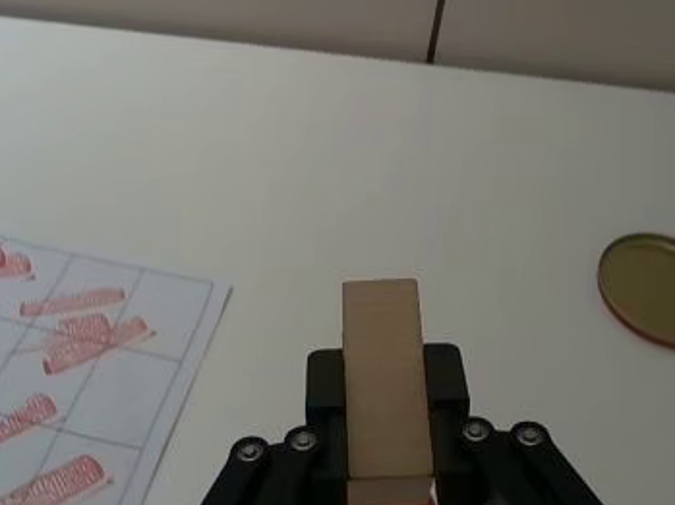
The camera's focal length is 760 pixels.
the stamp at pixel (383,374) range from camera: 16.2 cm
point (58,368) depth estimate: 31.2 cm
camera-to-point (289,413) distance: 31.0 cm
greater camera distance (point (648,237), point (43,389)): point (648,237)
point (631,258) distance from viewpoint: 37.5 cm
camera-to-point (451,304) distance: 35.1 cm
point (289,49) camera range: 47.0 cm
